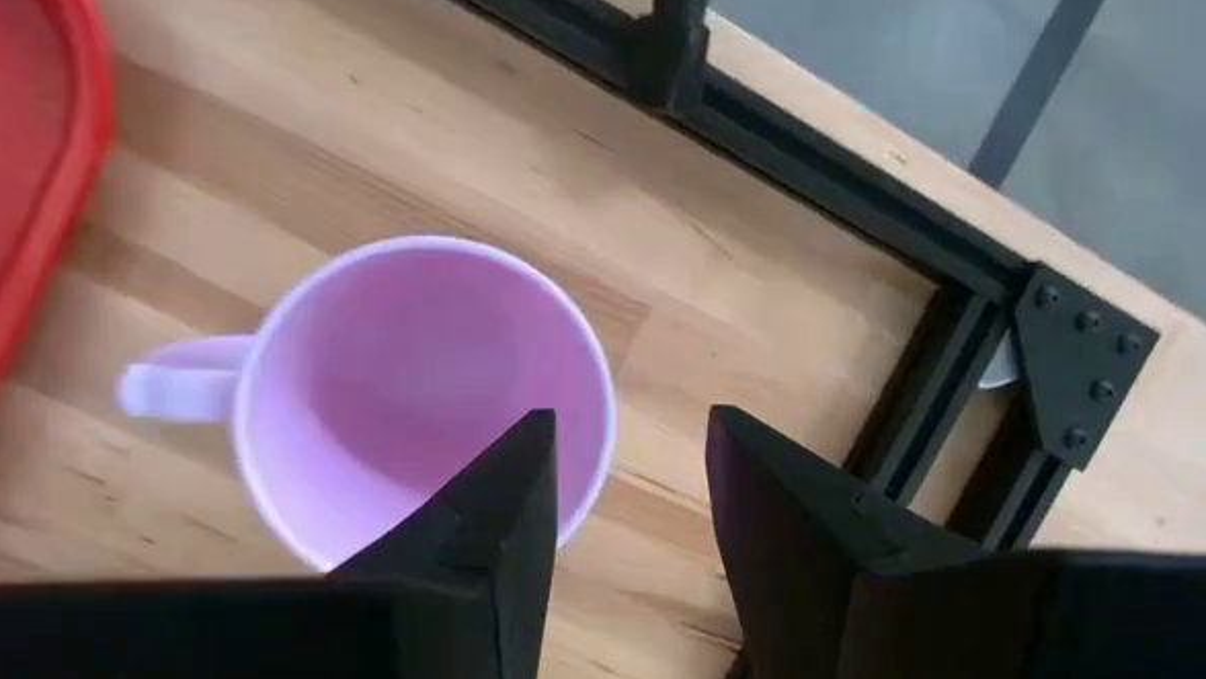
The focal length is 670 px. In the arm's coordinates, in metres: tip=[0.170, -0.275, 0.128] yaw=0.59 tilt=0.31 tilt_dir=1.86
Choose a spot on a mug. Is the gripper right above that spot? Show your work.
Mug: pixel (411, 366)
Spot straight below the gripper: (558, 345)
Error right in the picture ≈ -0.052 m
Error up in the picture ≈ -0.004 m
Picture right, in the arm's axes = (cos(yaw), sin(yaw)) = (cos(0.59), sin(0.59)) = (0.831, 0.556)
Picture up, in the arm's axes = (-sin(yaw), cos(yaw)) = (-0.556, 0.831)
Move = error right × picture right + error up × picture up = -0.052 × (0.831, 0.556) + (-0.004) × (-0.556, 0.831) = (-0.041, -0.032) m
Goal = tip + move = (0.170, -0.275) + (-0.041, -0.032) = (0.129, -0.307) m
Length of the move = √((-0.041)² + (-0.032)²) = 0.052 m
Lined up (within 0.02 m)? 0.052 ≥ 0.02, so no
